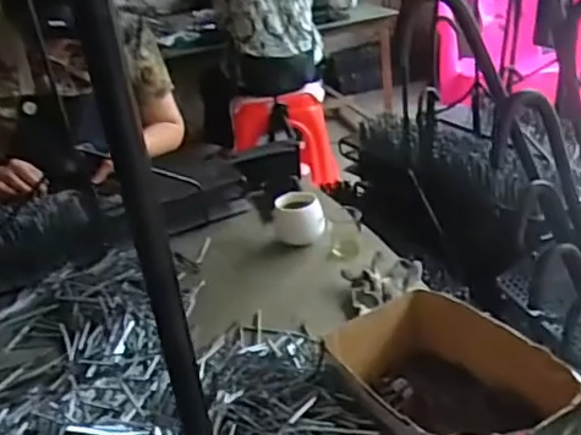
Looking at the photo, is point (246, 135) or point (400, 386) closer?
point (400, 386)

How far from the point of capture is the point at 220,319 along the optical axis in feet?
3.62

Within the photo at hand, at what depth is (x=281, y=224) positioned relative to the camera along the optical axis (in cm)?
125.6

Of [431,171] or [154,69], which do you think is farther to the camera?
[154,69]

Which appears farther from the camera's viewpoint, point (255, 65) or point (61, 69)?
point (255, 65)

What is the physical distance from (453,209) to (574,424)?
25.12 inches

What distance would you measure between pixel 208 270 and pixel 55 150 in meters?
0.37

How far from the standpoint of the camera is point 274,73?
2.36 metres

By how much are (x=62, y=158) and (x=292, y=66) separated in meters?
1.22

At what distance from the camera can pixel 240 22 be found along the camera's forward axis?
7.424 ft

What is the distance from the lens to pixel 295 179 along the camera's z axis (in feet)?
4.91

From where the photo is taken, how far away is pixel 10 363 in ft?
3.49

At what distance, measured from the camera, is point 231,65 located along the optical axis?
2.36 metres

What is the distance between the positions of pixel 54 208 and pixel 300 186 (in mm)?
496

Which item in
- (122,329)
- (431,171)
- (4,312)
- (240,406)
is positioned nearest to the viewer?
(240,406)

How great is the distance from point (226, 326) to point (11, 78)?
655 millimetres

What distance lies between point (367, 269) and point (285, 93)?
1376mm

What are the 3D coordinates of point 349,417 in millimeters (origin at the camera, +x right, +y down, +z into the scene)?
(66, 226, 786)

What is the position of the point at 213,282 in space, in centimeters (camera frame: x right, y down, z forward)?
(-13.0, 11.1, 118.1)

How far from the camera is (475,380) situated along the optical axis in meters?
0.83

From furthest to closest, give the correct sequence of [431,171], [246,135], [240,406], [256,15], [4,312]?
[246,135] > [256,15] > [431,171] > [4,312] > [240,406]

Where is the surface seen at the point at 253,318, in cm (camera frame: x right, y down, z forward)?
(-5.7, 15.8, 108.9)

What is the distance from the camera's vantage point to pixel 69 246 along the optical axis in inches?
50.46
